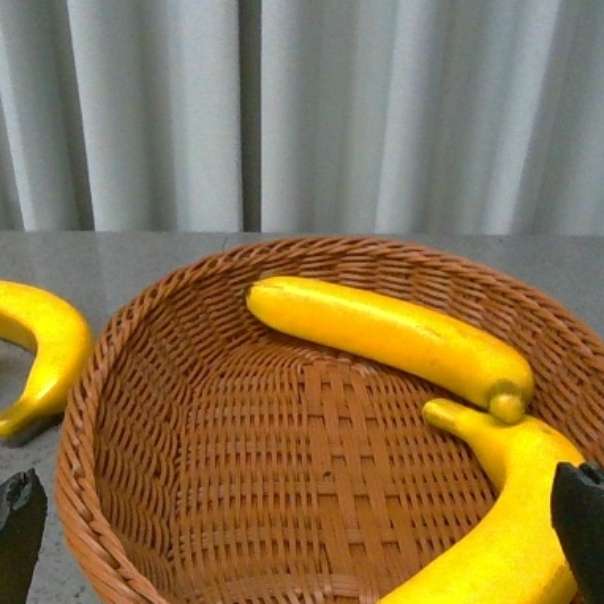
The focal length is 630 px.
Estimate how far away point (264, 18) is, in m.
0.550
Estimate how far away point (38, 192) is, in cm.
64.8
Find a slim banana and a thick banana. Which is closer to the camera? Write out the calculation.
Slim banana: at (386, 334), depth ≈ 37.1 cm
Thick banana: at (481, 587), depth ≈ 21.7 cm
Compare the depths: 21.7 < 37.1
Answer: thick banana
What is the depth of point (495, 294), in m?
0.380
